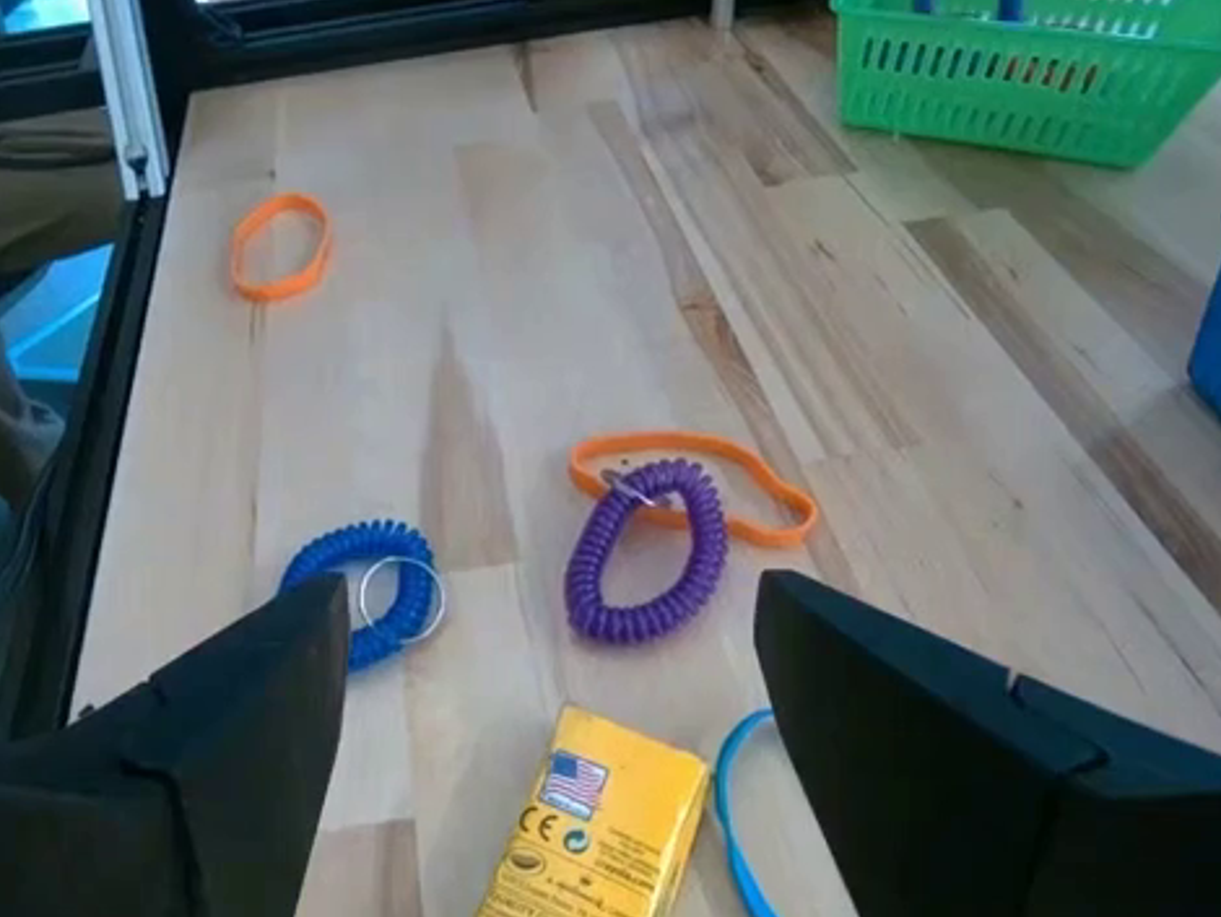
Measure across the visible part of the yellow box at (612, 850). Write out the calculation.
Physical size ≈ 3.7 cm
Endpoints: (520, 812), (679, 878)
Size in the image = √((679 - 520)² + (878 - 812)²) = 172 px
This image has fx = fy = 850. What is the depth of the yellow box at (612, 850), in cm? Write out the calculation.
Distance = focal length · physical size / size in the image = 850 · 3.7 / 172 = 18.3 cm
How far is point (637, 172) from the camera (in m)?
0.39
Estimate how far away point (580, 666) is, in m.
0.23
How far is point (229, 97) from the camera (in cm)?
47.2
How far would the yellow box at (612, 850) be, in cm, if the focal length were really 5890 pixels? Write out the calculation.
Distance = focal length · physical size / size in the image = 5890 · 3.7 / 172 = 126.7 cm
